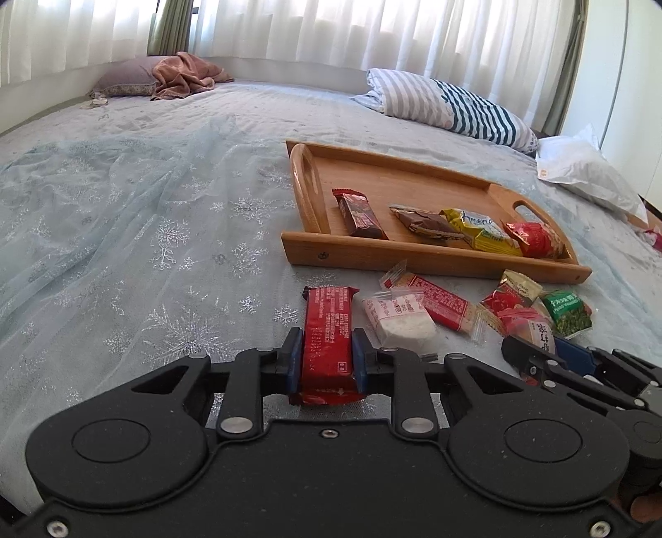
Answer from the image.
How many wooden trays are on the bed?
There is one wooden tray on the bed.
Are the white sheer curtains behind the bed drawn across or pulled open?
drawn across
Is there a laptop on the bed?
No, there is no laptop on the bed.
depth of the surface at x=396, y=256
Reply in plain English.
The depth of the surface at x=396, y=256 is 236 millimetres.
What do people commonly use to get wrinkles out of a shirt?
a clothes iron
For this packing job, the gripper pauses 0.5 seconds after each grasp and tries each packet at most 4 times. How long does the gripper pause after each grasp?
0.5 seconds
